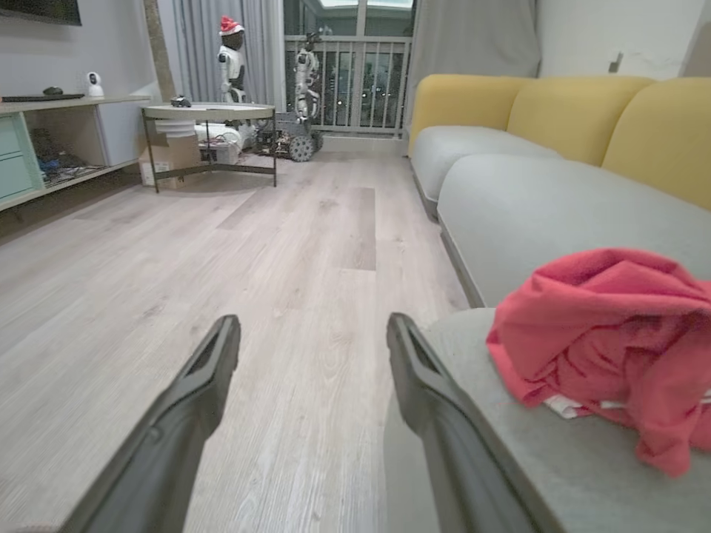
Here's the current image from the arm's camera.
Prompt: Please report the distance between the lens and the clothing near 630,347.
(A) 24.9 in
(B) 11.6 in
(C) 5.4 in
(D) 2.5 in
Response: (B) 11.6 in

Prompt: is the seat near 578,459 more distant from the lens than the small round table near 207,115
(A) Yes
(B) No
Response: (B) No

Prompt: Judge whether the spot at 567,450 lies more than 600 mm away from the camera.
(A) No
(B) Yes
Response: (A) No

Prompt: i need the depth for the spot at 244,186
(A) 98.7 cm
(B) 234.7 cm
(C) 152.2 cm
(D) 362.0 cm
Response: (B) 234.7 cm

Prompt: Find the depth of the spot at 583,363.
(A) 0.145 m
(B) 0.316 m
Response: (B) 0.316 m

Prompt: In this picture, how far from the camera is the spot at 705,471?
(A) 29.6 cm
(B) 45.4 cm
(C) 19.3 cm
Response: (A) 29.6 cm

